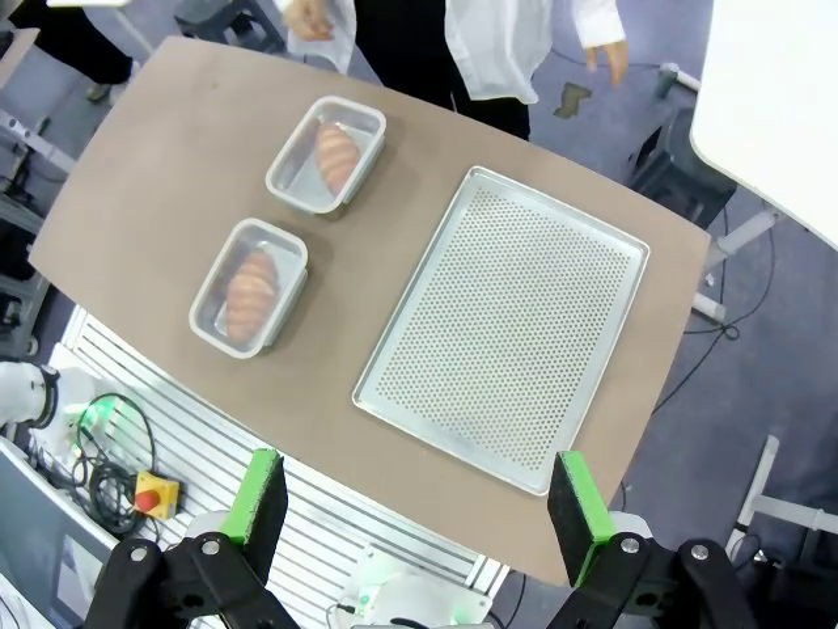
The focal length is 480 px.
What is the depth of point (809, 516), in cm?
100.3
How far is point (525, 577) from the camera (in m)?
1.441
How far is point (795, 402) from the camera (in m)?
1.422
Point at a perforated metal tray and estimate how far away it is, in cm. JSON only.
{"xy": [504, 324], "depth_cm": 67.3}
